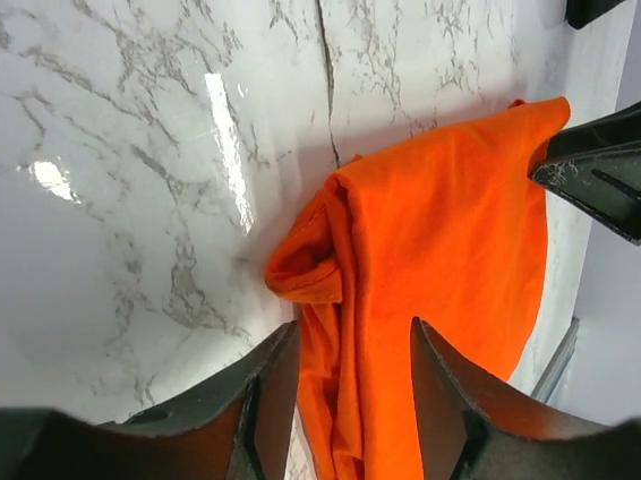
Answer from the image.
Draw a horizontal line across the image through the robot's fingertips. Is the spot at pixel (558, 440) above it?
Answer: No.
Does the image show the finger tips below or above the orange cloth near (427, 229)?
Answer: The finger tips appear below the orange cloth near (427, 229) in the image.
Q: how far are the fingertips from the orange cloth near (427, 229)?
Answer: Around 63 mm, I'd say.
